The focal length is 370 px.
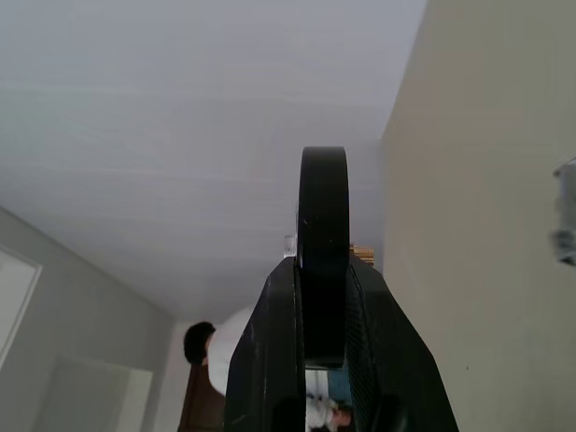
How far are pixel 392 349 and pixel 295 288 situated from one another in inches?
0.90

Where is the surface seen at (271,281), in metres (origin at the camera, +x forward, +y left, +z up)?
(0.080, 0.004, -0.014)

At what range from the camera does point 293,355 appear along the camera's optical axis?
65 millimetres

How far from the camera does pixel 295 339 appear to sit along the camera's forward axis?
6.8 centimetres

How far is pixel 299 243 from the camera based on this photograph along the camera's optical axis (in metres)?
0.090

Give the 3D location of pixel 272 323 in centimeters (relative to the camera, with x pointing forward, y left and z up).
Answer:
(7.1, 0.3, -2.1)

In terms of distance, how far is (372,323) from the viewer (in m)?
0.071

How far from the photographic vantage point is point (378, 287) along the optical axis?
0.079 m

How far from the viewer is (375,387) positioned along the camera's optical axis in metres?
0.062

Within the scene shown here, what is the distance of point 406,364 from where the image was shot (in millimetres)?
64

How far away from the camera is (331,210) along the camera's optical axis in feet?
0.305

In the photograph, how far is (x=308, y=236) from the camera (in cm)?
9.0

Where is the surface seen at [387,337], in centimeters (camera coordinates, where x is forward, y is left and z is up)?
(6.8, -1.9, -2.3)
